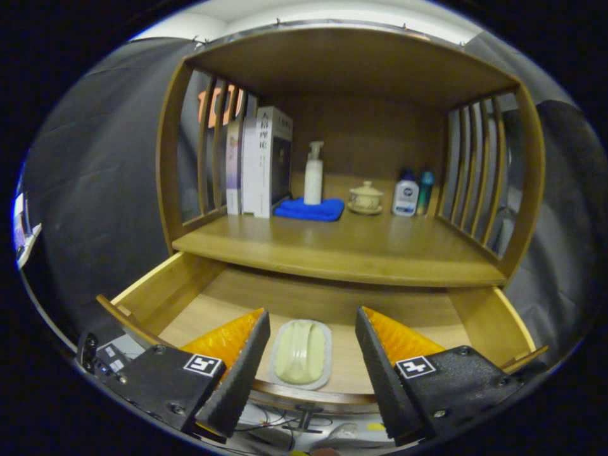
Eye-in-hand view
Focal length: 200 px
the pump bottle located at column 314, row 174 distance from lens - 48.8 cm
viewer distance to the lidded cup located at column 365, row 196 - 44.7 cm
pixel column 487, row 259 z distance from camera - 23.2 cm
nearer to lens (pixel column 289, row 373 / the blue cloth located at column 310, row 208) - Pixel column 289, row 373
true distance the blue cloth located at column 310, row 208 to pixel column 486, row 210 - 35.8 cm
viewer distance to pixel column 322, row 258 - 25.5 cm
